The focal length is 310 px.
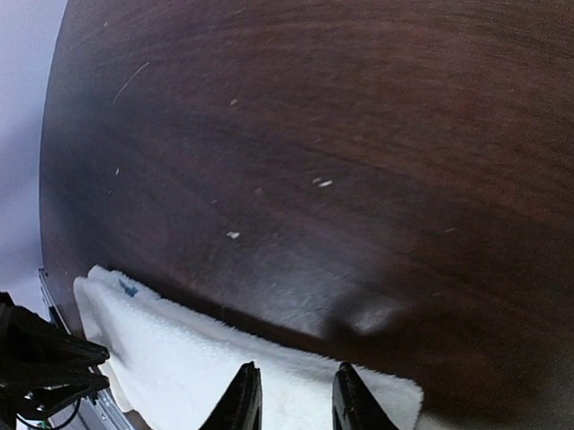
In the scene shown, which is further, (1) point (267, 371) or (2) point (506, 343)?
(1) point (267, 371)

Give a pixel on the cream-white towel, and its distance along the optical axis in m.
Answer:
(179, 359), 0.143 m

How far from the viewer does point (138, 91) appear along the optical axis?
0.169 metres

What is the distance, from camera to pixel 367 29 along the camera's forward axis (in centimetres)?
8.4

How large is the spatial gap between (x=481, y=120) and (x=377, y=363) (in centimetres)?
8.4

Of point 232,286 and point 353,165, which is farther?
point 232,286

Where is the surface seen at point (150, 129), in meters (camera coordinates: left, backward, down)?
(0.079, -0.160, -0.049)

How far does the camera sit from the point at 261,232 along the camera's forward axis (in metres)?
0.118

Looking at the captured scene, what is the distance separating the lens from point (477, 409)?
0.239 feet

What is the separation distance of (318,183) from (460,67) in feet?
0.194

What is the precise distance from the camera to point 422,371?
8.5 centimetres

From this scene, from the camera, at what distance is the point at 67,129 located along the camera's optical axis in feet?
0.901

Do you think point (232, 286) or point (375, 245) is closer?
point (375, 245)

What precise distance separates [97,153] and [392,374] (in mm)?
251

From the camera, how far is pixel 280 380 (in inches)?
4.20

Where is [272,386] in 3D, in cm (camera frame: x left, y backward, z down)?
(0.6, -11.0, 6.9)

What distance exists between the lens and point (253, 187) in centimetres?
11.8

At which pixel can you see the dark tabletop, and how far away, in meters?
[341, 134], 0.095 meters

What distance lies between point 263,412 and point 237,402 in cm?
6.2
